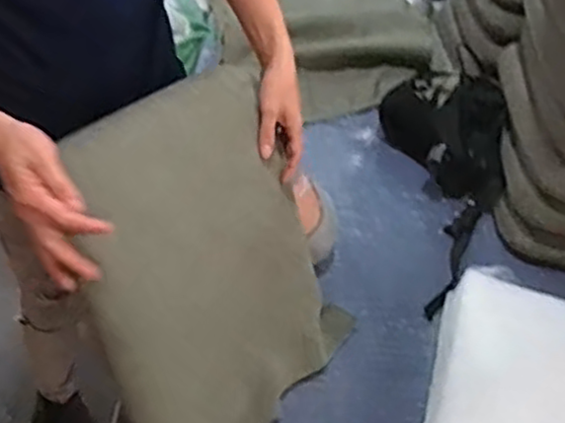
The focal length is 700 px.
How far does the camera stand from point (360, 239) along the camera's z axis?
1270mm

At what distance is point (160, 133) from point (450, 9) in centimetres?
124.5

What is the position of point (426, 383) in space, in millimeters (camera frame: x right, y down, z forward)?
(208, 256, 1045)

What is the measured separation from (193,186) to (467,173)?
68.7 centimetres

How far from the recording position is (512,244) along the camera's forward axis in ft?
4.158

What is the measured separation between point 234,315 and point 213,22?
1061 mm

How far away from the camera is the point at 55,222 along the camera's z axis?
0.641 m

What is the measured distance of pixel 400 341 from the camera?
3.642ft

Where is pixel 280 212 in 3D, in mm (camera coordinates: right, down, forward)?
(-7, 4, 985)

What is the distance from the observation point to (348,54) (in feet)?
5.309

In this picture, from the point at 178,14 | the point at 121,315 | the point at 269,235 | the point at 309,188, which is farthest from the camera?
the point at 178,14

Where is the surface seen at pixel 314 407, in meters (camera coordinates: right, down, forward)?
(0.043, 0.279, 0.979)

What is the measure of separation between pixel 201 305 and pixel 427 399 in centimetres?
39.3

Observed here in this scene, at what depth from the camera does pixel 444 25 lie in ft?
6.145

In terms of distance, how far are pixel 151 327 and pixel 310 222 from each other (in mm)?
416

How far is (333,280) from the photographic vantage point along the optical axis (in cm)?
118.8

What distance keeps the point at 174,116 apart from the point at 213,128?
0.073 meters

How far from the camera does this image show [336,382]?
1.017m

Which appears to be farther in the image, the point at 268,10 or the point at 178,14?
the point at 178,14

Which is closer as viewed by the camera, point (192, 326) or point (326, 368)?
point (192, 326)

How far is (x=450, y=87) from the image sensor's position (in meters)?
1.598

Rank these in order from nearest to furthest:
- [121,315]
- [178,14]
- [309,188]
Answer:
1. [121,315]
2. [309,188]
3. [178,14]

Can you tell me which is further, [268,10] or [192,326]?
[268,10]
